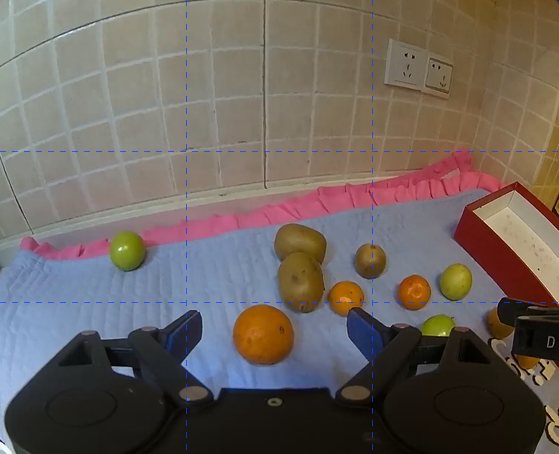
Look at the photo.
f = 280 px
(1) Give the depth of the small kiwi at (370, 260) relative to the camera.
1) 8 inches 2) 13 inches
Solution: 2
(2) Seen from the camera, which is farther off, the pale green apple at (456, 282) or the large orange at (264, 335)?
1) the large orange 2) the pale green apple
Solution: 2
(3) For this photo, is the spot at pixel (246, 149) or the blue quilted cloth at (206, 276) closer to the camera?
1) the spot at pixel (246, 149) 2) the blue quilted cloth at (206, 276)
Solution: 2
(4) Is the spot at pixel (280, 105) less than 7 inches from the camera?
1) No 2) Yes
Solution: 1
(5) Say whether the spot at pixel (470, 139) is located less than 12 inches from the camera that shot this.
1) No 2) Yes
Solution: 1
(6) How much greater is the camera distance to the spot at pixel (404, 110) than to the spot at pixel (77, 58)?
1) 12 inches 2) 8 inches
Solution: 2
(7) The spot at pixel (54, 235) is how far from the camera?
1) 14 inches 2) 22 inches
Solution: 1
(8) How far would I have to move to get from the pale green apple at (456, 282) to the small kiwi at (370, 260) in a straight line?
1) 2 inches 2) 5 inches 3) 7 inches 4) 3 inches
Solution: 2
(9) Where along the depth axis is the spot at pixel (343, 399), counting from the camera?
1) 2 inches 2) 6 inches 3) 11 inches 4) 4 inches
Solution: 1
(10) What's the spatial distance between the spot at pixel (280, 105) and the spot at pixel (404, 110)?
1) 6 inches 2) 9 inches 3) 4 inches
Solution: 2
